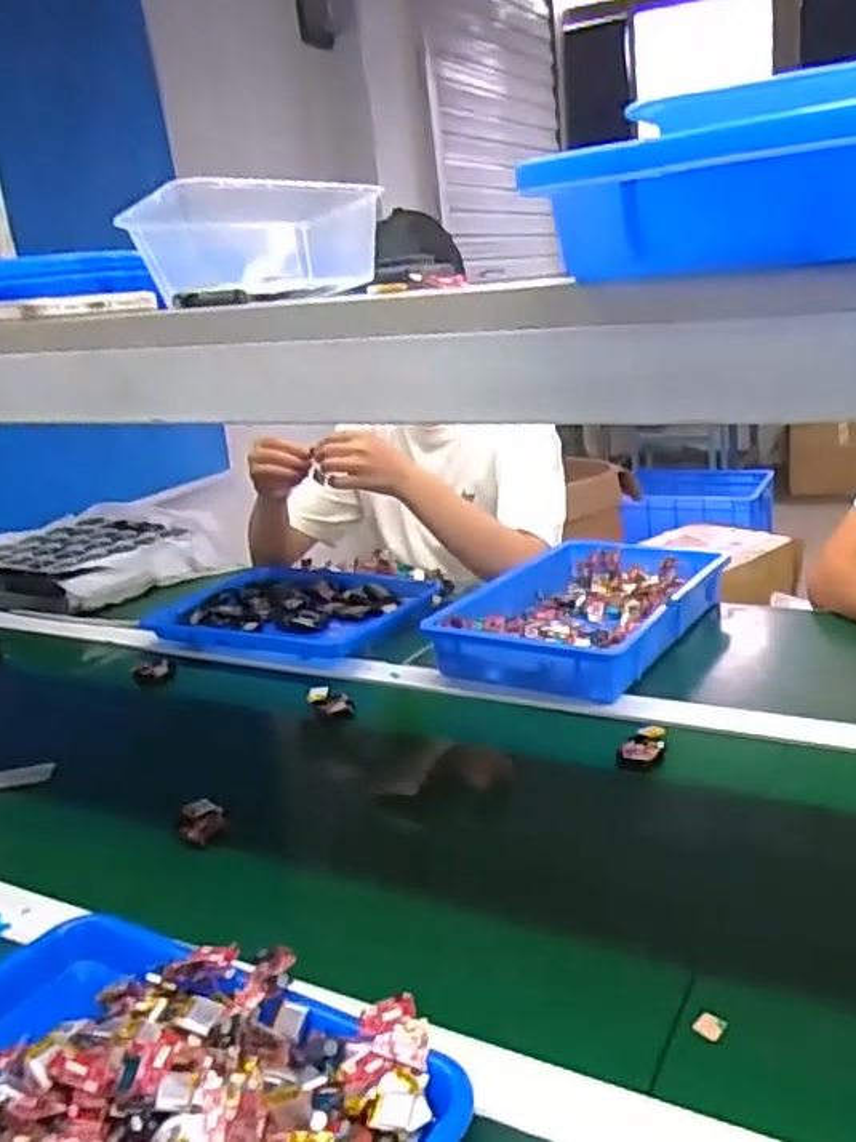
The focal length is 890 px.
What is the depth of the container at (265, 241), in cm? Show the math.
Opposite edges: (114, 221), (377, 221)
True size ≈ 18.8 cm
Size in pixels = 377 - 114 = 263 px
Depth = focal length × true size / size in pixels = 890 × 18.8 / 263 = 63.6 cm
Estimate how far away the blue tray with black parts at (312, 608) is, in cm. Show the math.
Opposite edges: (148, 614), (428, 614)
True size ≈ 37.4 cm
Size in pixels = 428 - 148 = 280 px
Depth = focal length × true size / size in pixels = 890 × 37.4 / 280 = 118.9 cm
